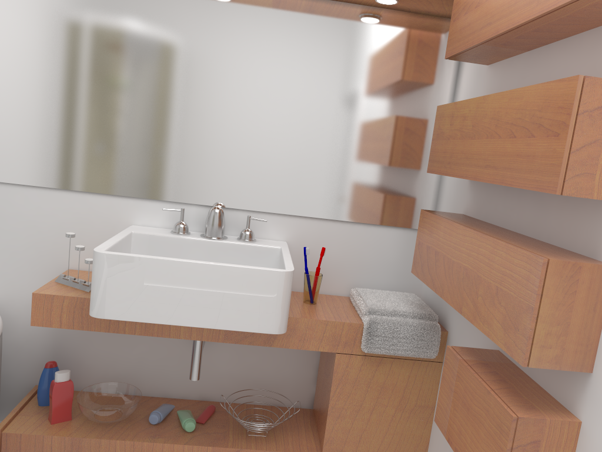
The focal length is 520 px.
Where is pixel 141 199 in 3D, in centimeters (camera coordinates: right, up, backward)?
(-66, 11, -217)

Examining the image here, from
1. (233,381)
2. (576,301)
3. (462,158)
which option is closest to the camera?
(576,301)

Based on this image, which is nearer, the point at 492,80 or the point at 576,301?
the point at 576,301

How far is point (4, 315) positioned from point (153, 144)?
96 centimetres

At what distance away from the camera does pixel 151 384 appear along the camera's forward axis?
2.30m

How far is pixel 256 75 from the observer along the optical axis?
2.13 m

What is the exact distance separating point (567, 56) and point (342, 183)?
1.02m

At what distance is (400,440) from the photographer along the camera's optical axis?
2.04 m

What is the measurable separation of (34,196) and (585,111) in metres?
1.99

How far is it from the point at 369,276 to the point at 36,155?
58.1 inches

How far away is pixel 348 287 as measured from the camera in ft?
7.55

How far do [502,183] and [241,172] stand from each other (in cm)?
115

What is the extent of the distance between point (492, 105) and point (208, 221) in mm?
1165

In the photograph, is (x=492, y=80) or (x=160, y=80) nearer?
(x=492, y=80)

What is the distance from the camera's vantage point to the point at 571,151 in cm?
108

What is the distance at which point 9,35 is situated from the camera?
2030 mm

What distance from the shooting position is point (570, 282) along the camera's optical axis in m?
1.12

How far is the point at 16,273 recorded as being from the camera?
2.18 metres

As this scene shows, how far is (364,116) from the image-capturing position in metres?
2.18

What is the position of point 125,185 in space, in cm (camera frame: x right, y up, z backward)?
(-72, 17, -215)

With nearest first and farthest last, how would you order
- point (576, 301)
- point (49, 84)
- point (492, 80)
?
point (576, 301), point (492, 80), point (49, 84)

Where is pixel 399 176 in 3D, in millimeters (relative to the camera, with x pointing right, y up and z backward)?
(422, 213, -2234)

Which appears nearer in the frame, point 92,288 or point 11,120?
point 92,288
